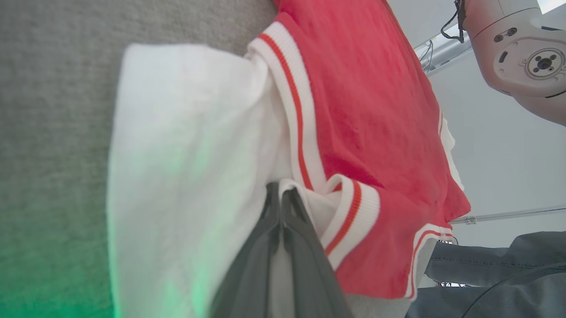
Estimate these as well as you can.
Of the two, the surface at (95, 64) and the surface at (490, 289), the one nearest the camera is the surface at (95, 64).
Of the two, the surface at (460, 291) and the surface at (125, 45), the one nearest the camera is the surface at (125, 45).
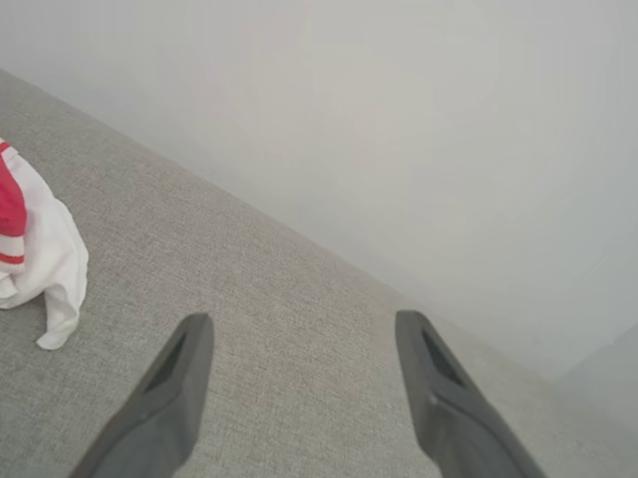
Of the two, the surface at (231, 219) and the surface at (234, 442), the one nearest the camera is the surface at (234, 442).
Of the two, the surface at (364, 87) and the surface at (45, 362), the one nearest the camera is the surface at (45, 362).
